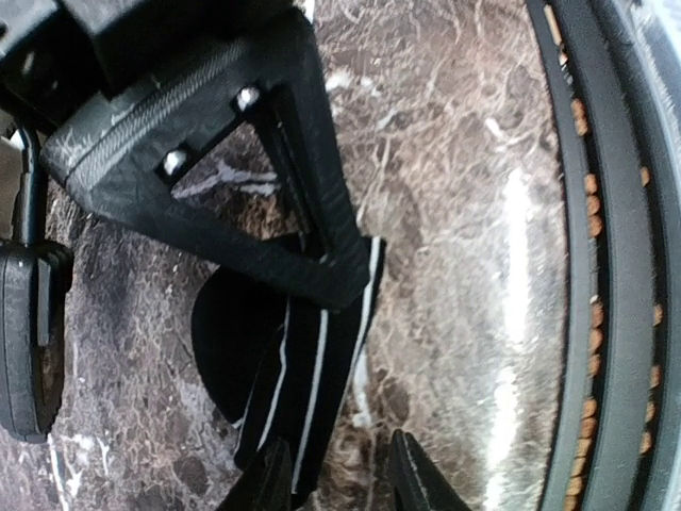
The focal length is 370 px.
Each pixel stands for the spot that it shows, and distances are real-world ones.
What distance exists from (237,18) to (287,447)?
0.103 metres

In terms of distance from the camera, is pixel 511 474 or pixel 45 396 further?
pixel 511 474

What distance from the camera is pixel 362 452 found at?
0.363 ft

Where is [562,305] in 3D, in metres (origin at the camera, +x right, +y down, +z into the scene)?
(0.079, 0.016, 0.108)

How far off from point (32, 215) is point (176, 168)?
0.135 feet

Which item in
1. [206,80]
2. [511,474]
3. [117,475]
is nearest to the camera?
[206,80]

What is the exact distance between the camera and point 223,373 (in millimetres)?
123

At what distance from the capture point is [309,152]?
0.087 meters

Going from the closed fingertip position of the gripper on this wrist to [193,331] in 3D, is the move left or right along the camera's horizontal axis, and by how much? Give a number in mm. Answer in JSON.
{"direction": "left", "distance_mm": 55}

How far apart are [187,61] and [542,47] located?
15.6cm

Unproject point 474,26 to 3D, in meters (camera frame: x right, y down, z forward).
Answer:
(0.068, -0.110, 0.141)

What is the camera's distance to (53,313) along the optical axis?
70mm

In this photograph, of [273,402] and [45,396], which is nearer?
[45,396]

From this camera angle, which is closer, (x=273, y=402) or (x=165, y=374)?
(x=273, y=402)

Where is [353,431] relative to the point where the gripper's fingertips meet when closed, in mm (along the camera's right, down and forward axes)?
(5, 7, 23)

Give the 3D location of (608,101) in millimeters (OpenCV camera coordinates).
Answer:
(122, -68, 119)

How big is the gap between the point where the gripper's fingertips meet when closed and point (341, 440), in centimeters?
2.5

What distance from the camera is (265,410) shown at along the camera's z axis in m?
0.111

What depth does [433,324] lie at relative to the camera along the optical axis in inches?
4.58

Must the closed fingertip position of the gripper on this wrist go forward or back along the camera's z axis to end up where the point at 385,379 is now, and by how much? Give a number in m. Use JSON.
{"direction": "forward", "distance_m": 0.025}

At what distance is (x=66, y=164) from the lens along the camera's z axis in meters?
0.055

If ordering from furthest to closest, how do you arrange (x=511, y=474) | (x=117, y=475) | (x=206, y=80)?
(x=117, y=475), (x=511, y=474), (x=206, y=80)

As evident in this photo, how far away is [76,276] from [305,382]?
0.447ft

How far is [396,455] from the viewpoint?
0.262 ft

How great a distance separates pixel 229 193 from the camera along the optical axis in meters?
0.145

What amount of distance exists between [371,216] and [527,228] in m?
0.056

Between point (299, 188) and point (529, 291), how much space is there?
0.271 ft
